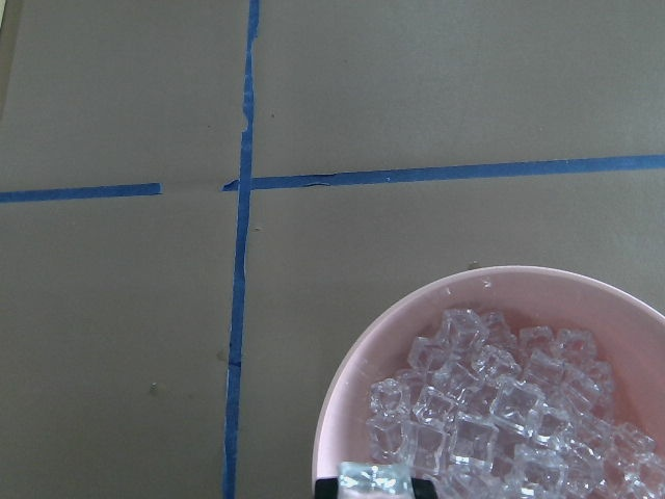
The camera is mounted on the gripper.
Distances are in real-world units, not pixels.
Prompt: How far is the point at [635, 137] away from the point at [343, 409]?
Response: 282 millimetres

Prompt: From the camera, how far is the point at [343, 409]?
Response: 266 millimetres

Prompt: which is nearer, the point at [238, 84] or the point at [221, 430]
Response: the point at [221, 430]

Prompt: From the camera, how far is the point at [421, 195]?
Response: 362 millimetres

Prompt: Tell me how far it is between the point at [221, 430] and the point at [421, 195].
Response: 226 millimetres

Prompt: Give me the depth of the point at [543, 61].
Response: 369 millimetres

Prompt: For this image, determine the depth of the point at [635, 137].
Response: 345 millimetres

